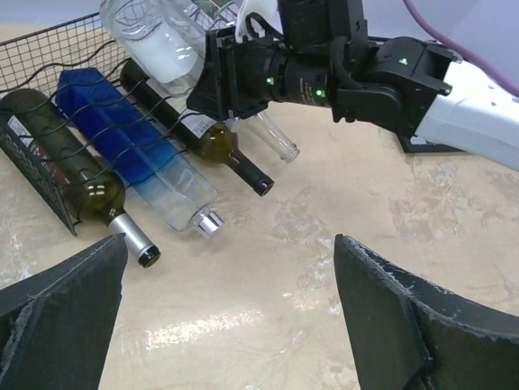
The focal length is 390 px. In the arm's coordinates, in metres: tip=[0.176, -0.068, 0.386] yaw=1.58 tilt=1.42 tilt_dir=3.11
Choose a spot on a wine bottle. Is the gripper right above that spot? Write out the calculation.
Wine bottle: at (209, 139)
Going straight down, the gripper lands at: (160, 364)
Error right in the picture: about 0.029 m
Error up in the picture: about 0.285 m
Picture right, in the arm's axes = (cos(yaw), sin(yaw)) = (cos(1.58), sin(1.58)) = (-0.009, 1.000)
Picture up, in the arm's axes = (-sin(yaw), cos(yaw)) = (-1.000, -0.009)
Move = error right * picture right + error up * picture up = 0.029 * (-0.009, 1.000) + 0.285 * (-1.000, -0.009) = (-0.285, 0.026) m
New position = tip + move = (0.176, -0.068) + (-0.285, 0.026) = (-0.109, -0.042) m
Distance to move = sqrt((-0.285)^2 + 0.026^2) = 0.286 m
Lined up (within 0.02 m)? 0.286 >= 0.02, so no
